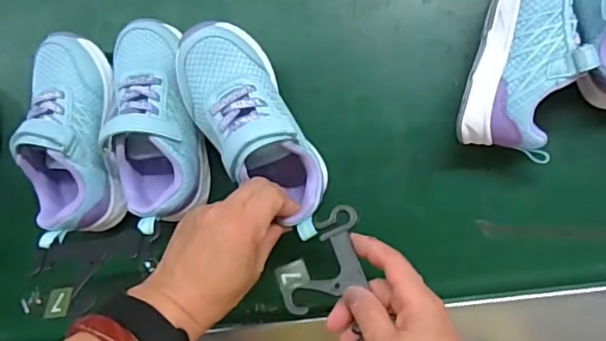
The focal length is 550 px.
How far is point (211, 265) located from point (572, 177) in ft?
0.960

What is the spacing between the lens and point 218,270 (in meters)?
0.352

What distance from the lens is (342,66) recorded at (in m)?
0.456

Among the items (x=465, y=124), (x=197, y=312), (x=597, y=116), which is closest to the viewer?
(x=197, y=312)

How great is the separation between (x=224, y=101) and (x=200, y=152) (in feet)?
0.241

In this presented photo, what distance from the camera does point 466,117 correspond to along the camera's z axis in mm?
389

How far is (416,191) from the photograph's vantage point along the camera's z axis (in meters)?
0.453

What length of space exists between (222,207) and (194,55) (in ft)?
0.373

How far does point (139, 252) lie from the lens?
0.408 meters

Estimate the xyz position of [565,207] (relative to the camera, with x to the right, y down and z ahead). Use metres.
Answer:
(0.211, 0.030, 0.442)

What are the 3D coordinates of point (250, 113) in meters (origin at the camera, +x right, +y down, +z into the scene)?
(-0.037, -0.041, 0.392)

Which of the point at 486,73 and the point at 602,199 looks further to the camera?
the point at 602,199

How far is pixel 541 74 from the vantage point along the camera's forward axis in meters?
0.373

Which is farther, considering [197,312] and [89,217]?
[89,217]

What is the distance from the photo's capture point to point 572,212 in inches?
17.33

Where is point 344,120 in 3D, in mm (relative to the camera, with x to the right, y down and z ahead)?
(35, -41, 457)

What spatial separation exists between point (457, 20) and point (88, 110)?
0.305m

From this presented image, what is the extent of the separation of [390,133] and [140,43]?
0.214 m

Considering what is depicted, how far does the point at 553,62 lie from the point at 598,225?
0.486 ft

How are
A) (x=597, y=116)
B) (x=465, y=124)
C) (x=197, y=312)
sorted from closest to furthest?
1. (x=197, y=312)
2. (x=465, y=124)
3. (x=597, y=116)

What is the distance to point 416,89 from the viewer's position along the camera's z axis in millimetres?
452

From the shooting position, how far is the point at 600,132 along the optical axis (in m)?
0.434
